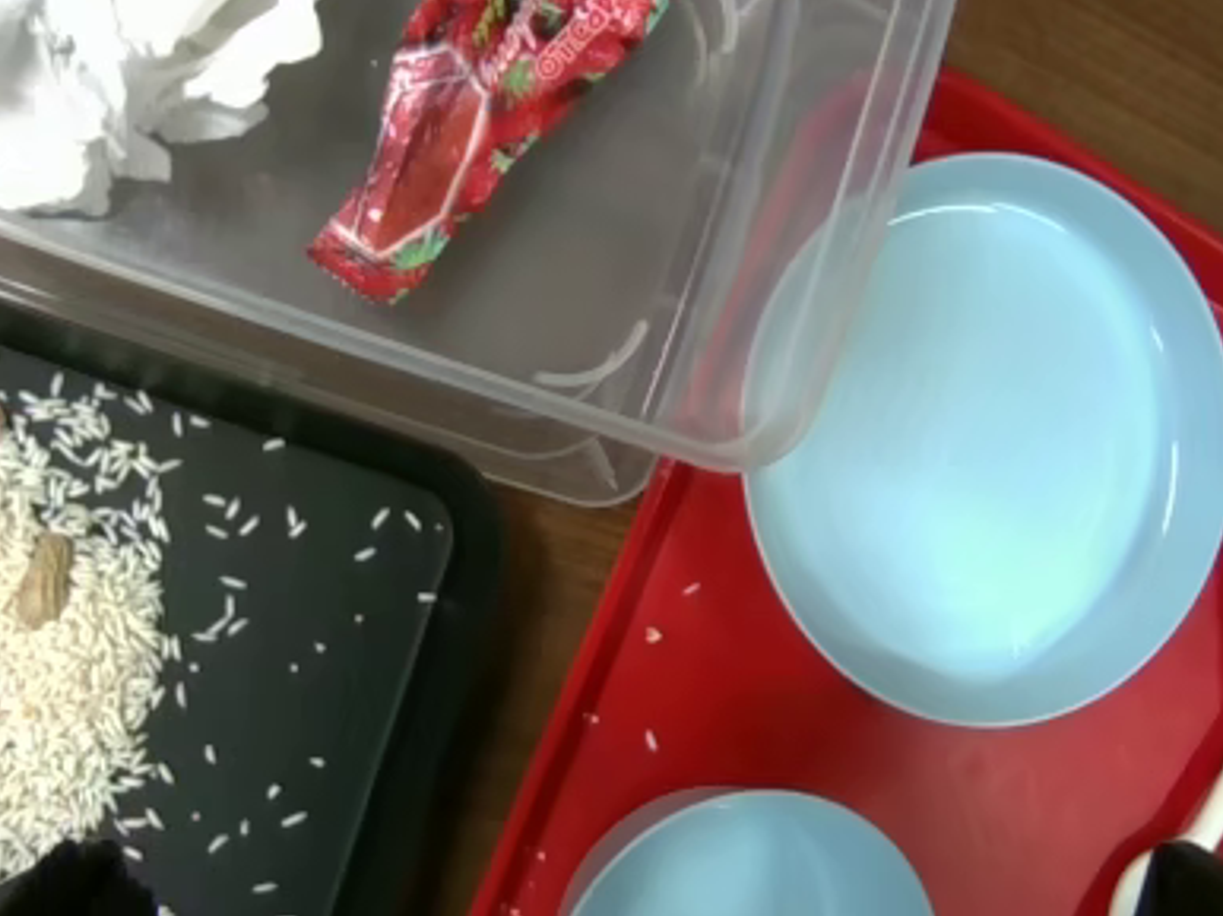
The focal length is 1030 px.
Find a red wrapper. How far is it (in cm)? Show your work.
Position in the image: (527, 23)
Endpoints: (406, 34), (530, 148)
Apparent size = sqrt((530 - 406)**2 + (148 - 34)**2) = 168 px
Actual size ~ 4.4 cm
Depth = focal length * actual size / apparent size = 1030 * 4.4 / 168 = 27.0 cm
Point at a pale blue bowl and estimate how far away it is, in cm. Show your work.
Position in the image: (993, 508)
Endpoints: (887, 699), (1141, 217)
Apparent size = sqrt((1141 - 887)**2 + (699 - 217)**2) = 545 px
Actual size ~ 18.3 cm
Depth = focal length * actual size / apparent size = 1030 * 18.3 / 545 = 34.6 cm
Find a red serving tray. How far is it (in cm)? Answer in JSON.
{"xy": [711, 705], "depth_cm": 32.8}
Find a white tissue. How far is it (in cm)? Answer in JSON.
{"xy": [106, 58], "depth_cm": 25.1}
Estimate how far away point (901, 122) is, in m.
0.231
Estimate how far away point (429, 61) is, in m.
0.280
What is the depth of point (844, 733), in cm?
34.1
